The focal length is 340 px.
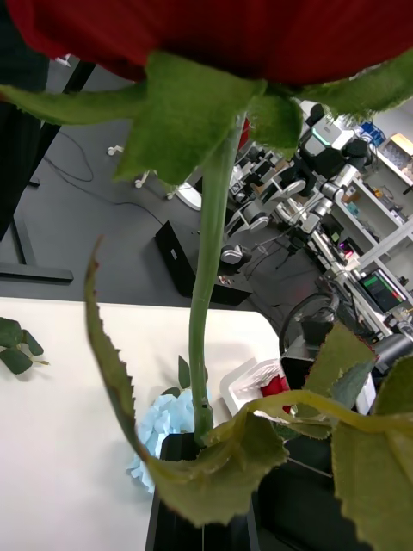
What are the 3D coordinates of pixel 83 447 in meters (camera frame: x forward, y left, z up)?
(0.427, 0.155, -0.219)

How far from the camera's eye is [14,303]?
495 millimetres

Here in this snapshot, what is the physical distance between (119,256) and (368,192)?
488.3cm

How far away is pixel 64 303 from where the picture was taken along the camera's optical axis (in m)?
0.56

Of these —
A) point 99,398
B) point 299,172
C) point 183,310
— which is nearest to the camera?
point 99,398

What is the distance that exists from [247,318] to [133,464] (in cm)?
61.0

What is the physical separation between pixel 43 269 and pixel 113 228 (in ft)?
2.58

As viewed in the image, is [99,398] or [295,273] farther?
[295,273]

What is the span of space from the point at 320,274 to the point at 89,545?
556.5cm

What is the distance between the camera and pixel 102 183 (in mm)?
2634

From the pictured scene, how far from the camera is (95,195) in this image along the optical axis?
2.44m

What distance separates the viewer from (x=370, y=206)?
5.61 m

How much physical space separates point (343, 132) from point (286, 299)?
6.586ft

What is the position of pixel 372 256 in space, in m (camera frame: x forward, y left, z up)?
(5.448, -2.730, 0.318)

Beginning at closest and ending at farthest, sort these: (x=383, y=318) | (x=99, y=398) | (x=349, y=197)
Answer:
(x=99, y=398)
(x=383, y=318)
(x=349, y=197)

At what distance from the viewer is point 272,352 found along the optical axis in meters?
0.96

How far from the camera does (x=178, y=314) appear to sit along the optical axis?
76.8cm

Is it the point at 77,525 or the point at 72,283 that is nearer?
the point at 77,525

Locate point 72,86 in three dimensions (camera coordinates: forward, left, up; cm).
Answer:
(165.9, 65.4, 94.0)

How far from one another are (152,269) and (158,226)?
0.61 meters

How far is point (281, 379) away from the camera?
2.461 feet

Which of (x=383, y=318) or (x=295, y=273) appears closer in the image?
(x=383, y=318)

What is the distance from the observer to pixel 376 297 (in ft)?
9.74
